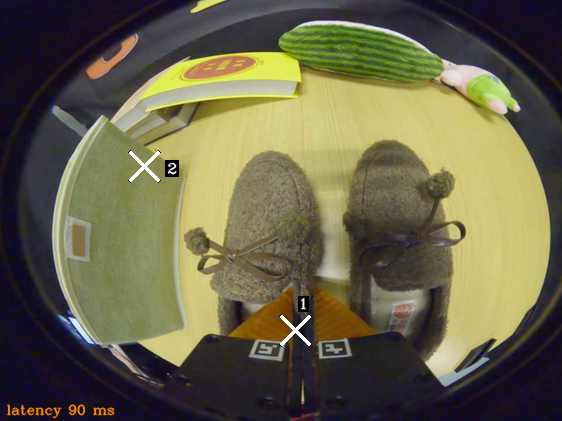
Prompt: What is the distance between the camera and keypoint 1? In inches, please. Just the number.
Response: 3.2

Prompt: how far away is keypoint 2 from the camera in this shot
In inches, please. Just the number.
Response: 7.0

